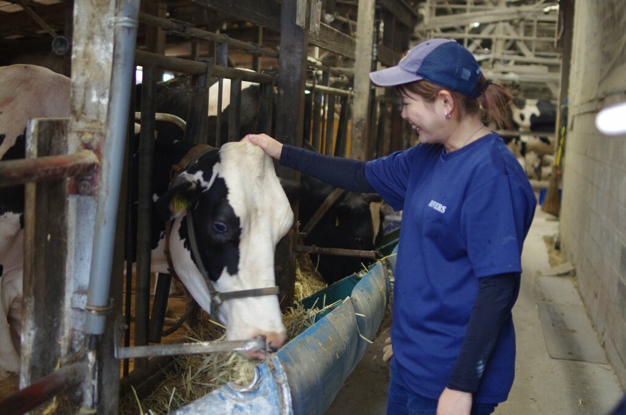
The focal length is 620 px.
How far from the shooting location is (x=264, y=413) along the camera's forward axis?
1829 millimetres

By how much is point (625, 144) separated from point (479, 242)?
3129mm

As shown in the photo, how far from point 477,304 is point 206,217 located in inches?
41.7

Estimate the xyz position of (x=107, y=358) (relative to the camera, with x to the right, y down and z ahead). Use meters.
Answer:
(-0.56, 0.42, 1.69)

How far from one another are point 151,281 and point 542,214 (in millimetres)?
8377

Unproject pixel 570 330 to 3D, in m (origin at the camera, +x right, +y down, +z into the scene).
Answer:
(2.11, 1.01, 5.04)

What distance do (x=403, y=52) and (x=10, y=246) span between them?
18.3ft

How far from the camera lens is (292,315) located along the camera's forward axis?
10.3 feet

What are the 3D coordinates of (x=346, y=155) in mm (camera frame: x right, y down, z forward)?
(348, -536, 6320)

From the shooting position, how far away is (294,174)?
353 centimetres

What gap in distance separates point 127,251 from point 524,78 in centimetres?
1506

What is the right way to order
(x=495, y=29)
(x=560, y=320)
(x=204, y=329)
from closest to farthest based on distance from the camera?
(x=204, y=329) → (x=560, y=320) → (x=495, y=29)

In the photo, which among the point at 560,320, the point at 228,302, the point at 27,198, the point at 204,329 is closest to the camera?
the point at 27,198

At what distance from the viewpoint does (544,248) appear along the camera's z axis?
838cm

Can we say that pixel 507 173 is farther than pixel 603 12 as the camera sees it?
No

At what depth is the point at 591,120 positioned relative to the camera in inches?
250

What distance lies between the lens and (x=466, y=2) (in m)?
18.1

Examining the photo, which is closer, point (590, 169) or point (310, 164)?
point (310, 164)

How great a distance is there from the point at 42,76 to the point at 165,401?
4.94ft

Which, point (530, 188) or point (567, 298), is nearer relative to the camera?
point (530, 188)

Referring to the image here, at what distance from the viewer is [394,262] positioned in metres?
3.92

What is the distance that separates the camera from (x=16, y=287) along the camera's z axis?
8.72 feet

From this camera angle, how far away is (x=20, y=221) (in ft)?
8.11
